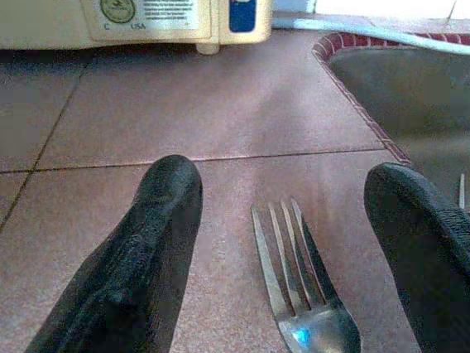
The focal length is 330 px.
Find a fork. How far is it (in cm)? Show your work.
Location: (302, 310)
Endpoints: (269, 304), (327, 275)
Apparent span = sqrt((327 - 269)**2 + (304 - 275)**2) = 65 px
Actual span ~ 2.5 cm
Depth = focal length * actual span / apparent span = 330 * 2.5 / 65 = 12.7 cm
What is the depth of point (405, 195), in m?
0.084
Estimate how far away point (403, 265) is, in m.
0.083
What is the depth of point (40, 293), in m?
0.111
